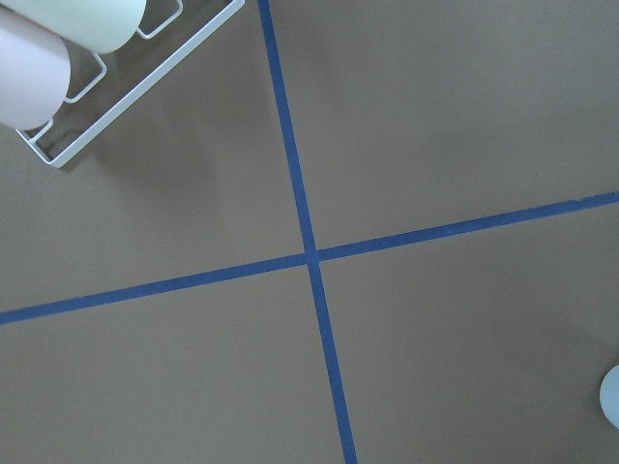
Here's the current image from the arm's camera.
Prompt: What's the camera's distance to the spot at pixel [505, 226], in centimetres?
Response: It's about 39.1 centimetres away.

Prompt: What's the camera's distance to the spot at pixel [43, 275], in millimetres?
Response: About 396 millimetres from the camera.

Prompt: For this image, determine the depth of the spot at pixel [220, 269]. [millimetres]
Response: Roughly 393 millimetres.

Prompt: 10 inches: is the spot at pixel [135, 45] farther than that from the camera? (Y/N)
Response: Y

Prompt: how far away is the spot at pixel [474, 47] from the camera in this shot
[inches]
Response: Approximately 16.1 inches.

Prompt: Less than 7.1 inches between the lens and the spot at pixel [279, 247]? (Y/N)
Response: N

